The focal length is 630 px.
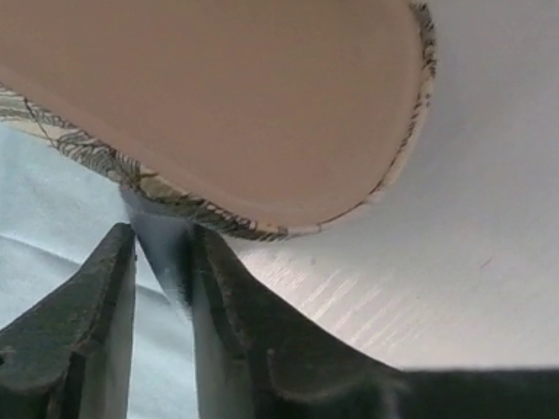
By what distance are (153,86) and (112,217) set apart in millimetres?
72

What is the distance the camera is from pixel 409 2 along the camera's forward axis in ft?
0.360

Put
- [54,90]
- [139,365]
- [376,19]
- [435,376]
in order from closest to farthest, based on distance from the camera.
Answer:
[435,376] < [54,90] < [376,19] < [139,365]

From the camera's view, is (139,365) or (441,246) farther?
(139,365)

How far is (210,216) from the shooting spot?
0.287 ft

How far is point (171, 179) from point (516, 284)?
0.096 metres

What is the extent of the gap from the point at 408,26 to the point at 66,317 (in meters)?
0.073

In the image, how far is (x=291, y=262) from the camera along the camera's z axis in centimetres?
15.2

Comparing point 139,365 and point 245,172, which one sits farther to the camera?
point 139,365

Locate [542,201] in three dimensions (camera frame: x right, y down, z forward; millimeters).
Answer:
(53, -2, 140)

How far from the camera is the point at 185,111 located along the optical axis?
89 mm

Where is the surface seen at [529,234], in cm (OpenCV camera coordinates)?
(5.2, 0.5, 14.4)

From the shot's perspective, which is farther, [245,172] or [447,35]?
[447,35]

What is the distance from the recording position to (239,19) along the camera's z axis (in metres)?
0.100

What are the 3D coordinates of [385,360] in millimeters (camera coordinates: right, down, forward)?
(25, 37, 164)

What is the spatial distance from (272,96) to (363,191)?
0.019 metres

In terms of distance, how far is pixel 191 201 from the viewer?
3.35 inches

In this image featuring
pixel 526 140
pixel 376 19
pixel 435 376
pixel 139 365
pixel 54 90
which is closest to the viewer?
pixel 435 376

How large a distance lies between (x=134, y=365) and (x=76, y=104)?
0.356 ft

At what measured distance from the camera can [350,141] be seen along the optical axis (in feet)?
0.322

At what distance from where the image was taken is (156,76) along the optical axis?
0.089m

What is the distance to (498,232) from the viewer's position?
14.4 cm

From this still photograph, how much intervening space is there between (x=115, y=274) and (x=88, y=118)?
34mm
